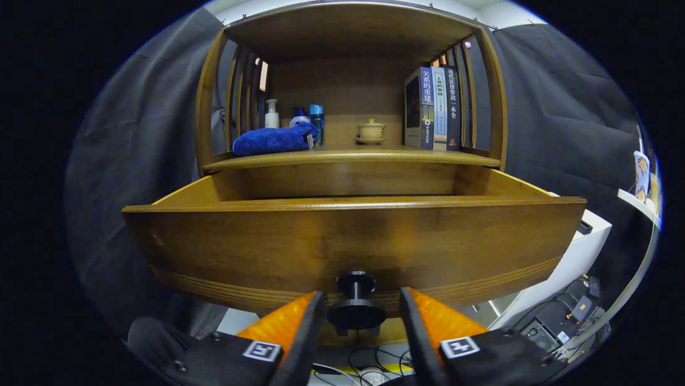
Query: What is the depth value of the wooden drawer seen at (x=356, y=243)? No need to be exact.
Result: 142 millimeters
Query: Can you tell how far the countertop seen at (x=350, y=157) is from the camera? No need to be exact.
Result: 317 millimeters
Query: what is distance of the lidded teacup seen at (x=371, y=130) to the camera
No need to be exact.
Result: 562 millimeters
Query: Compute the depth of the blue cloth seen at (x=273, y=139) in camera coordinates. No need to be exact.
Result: 417 millimeters
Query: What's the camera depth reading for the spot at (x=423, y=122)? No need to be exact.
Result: 440 millimeters
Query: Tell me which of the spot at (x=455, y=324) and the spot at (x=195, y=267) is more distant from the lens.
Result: The spot at (x=195, y=267)
